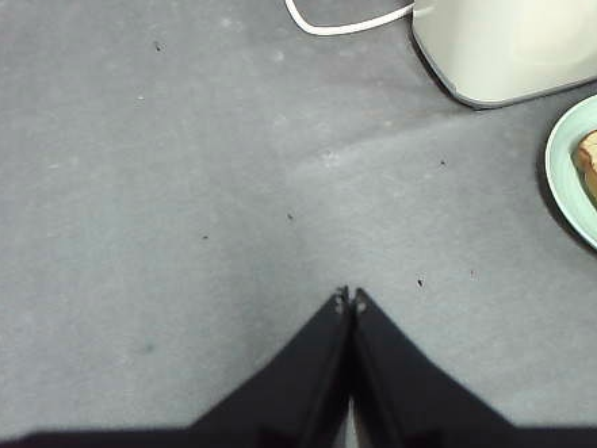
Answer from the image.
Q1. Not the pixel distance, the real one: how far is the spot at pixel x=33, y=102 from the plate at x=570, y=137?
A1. about 51.4 centimeters

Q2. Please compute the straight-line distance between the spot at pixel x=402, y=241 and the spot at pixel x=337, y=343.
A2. about 40.6 centimeters

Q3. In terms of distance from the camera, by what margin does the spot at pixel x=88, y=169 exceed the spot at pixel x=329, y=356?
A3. about 47.6 centimeters

